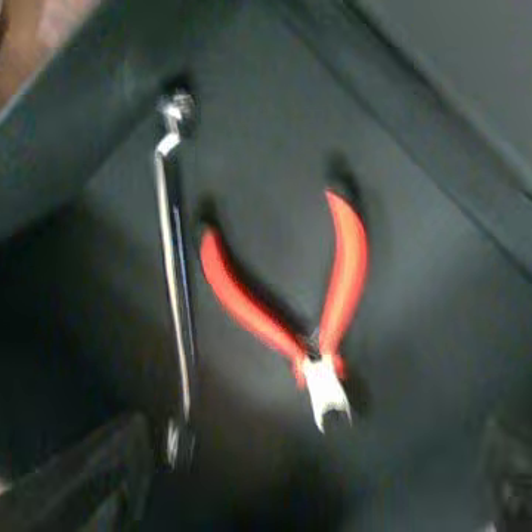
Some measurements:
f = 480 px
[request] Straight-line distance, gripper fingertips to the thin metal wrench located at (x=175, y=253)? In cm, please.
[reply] 14.2 centimeters.
